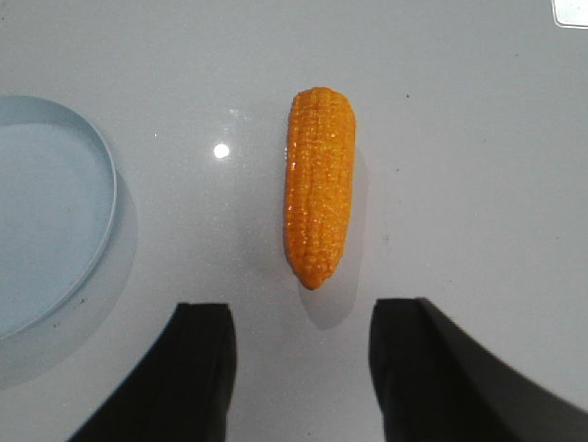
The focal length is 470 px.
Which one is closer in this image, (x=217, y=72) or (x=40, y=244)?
(x=40, y=244)

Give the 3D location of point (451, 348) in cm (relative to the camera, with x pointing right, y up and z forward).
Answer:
(2.9, -2.4, 8.9)

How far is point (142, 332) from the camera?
0.969 feet

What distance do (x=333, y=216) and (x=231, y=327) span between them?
0.589 feet

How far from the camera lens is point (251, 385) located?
28.1cm

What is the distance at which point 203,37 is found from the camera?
38.8cm

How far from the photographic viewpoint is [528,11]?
1.261 feet

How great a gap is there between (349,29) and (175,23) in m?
0.145

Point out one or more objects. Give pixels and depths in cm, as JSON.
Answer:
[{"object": "plate", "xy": [47, 215], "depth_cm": 32.8}, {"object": "corn", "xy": [320, 186], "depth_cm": 28.3}]

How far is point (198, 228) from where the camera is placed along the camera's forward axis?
321mm

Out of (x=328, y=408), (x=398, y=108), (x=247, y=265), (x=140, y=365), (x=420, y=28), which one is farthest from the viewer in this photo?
(x=420, y=28)

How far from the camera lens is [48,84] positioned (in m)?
0.375

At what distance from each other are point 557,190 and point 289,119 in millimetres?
187

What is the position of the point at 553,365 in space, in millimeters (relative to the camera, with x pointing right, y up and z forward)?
(150, -84, 278)

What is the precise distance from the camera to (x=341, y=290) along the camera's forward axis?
0.301m

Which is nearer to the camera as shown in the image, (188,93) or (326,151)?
(326,151)

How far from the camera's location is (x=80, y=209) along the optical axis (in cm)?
33.0

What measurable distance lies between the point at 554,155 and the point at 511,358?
146mm
